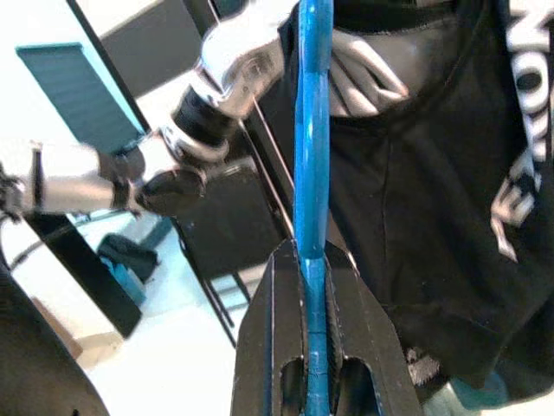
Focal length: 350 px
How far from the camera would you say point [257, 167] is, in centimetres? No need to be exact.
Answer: About 101 cm from the camera.
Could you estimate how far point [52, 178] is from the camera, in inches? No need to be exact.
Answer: Point [52, 178] sits about 12 in away.
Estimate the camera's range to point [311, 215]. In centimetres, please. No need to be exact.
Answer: Estimated at 9 cm.
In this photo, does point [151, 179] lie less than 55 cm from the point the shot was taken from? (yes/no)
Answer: Yes.
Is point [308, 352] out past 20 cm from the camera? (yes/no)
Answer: No.
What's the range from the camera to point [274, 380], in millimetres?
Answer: Point [274, 380] sits about 61 mm away.
